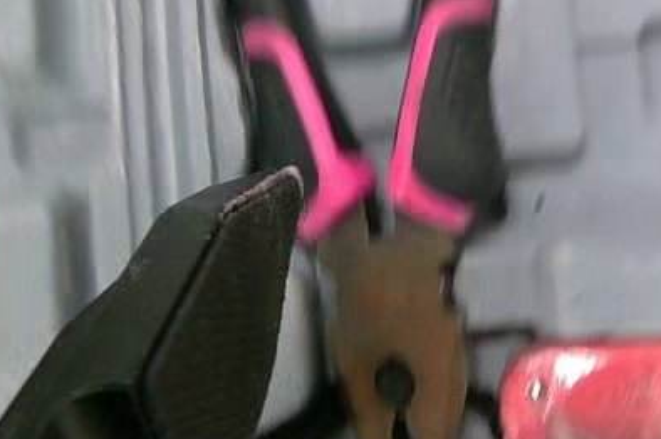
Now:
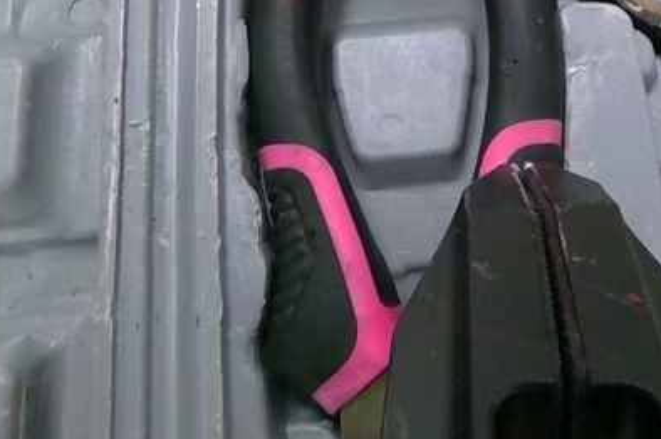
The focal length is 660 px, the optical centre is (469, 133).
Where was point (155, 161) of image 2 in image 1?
[148, 41]
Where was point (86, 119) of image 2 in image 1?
[87, 5]
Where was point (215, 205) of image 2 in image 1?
[201, 77]
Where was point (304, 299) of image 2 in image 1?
[276, 153]
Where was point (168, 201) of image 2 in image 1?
[161, 75]
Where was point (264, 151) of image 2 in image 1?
[239, 31]
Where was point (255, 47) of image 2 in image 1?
out of view
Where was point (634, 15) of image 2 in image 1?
out of view
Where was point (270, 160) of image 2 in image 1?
[245, 39]
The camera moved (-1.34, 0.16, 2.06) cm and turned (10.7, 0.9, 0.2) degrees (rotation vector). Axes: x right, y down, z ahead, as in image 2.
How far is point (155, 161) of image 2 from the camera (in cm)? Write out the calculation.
In image 1: (148, 41)
Lens distortion: small
With the camera's turn undone = (148, 41) rotated by (-10.7, -0.9, -0.2) degrees = (138, 166)
Shift in x = 138 - 155 = -17 px
Pixels from centre = 138 - 469 = -331 px
Depth = (focal length * move right - pixels from centre * move ahead) / shift = (660 * (-1.34) - (-331) * 2.06) / (-17) = (-884.4 - (-681.86)) / (-17) = -202.54 / (-17) = 11.9 cm
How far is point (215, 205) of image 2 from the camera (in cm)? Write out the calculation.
In image 1: (201, 77)
Lens distortion: small
With the camera's turn undone = (201, 77) rotated by (-10.7, -0.9, -0.2) degrees = (188, 202)
Shift in x = 188 - 215 = -27 px
Pixels from centre = 188 - 469 = -281 px
Depth = (focal length * move right - pixels from centre * move ahead) / shift = (660 * (-1.34) - (-281) * 2.06) / (-27) = (-884.4 - (-578.86)) / (-27) = -305.54 / (-27) = 11.3 cm
